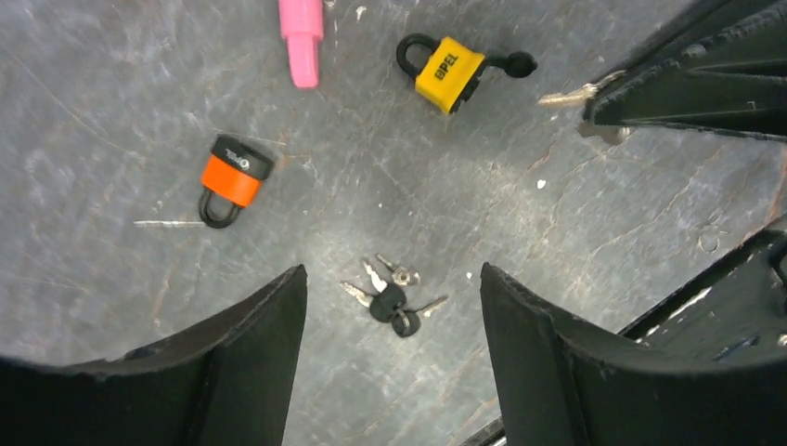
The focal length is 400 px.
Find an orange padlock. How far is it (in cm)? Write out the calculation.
Pixel: (238, 167)
Endpoints: (203, 173), (252, 197)
Apparent size = √((252 - 203)² + (197 - 173)²) = 55 px
Real size ≈ 4.1 cm
Distance = focal length × real size / apparent size = 400 × 4.1 / 55 = 29.8 cm
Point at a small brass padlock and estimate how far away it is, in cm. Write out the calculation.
Pixel: (446, 79)
Endpoints: (456, 110), (468, 49)
Apparent size = √((468 - 456)² + (110 - 49)²) = 62 px
Real size ≈ 4.5 cm
Distance = focal length × real size / apparent size = 400 × 4.5 / 62 = 29.0 cm
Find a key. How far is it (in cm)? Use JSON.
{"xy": [406, 278], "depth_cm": 34.3}
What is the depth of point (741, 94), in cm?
14.3
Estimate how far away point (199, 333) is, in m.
0.086
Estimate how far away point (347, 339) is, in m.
0.352
